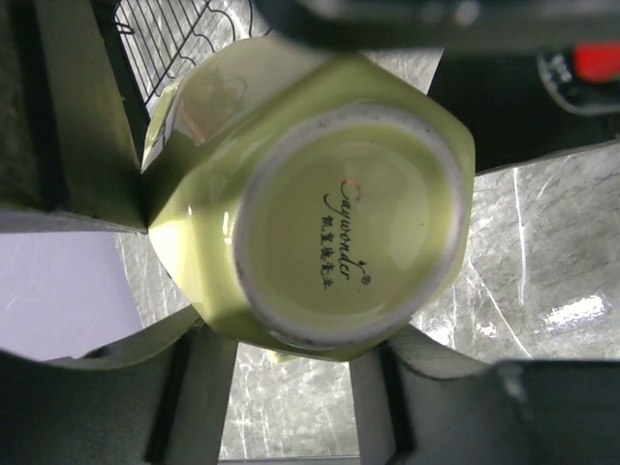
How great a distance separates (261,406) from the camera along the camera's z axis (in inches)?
19.25

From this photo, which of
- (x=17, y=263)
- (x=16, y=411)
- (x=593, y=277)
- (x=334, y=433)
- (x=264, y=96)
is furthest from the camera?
(x=17, y=263)

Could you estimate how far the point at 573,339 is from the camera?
25.6 centimetres

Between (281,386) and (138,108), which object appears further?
(138,108)

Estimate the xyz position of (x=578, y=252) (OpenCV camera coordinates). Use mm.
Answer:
(177, 11, 246)

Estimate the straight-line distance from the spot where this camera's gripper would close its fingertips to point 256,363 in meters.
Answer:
0.368

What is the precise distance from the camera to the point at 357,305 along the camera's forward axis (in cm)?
7.4

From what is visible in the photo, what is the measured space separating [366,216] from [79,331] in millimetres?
694

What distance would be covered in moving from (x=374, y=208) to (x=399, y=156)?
0.034 feet

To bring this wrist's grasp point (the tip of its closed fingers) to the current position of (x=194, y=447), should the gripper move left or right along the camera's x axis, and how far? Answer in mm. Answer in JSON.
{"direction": "left", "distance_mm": 21}

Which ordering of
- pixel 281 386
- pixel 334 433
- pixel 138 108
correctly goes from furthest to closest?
pixel 138 108
pixel 281 386
pixel 334 433

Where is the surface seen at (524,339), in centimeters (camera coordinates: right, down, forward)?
(15.8, 7.7, 27.5)

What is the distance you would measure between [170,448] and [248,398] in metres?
0.465

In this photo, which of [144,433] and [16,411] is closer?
[16,411]

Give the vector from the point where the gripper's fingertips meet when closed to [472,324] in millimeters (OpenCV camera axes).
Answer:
(135, 53, 149)

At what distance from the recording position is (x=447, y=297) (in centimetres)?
30.9

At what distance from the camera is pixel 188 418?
3.23 inches

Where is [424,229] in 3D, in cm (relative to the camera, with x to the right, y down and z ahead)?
(2.2, -0.1, 7.3)

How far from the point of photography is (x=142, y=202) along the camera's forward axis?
0.273ft

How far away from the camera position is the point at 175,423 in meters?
0.074

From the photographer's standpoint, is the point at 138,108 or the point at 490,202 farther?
the point at 138,108

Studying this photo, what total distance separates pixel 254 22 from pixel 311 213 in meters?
0.403

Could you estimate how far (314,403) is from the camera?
1.394 feet

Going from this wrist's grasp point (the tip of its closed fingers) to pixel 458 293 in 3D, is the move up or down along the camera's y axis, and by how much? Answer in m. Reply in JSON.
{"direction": "down", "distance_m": 0.029}

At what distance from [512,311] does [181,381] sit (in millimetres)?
268

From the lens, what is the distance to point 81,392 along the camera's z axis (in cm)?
4.9
